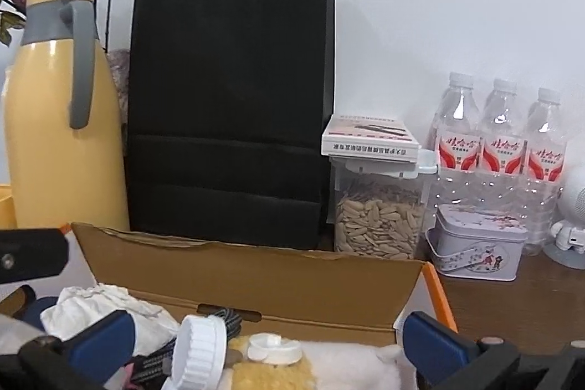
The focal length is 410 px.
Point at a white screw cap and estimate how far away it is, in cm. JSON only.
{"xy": [268, 348], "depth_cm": 20.0}
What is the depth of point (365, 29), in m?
0.497
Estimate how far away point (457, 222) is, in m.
0.427
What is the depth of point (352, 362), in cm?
23.3
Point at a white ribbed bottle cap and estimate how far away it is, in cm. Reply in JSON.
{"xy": [200, 348], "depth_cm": 17.7}
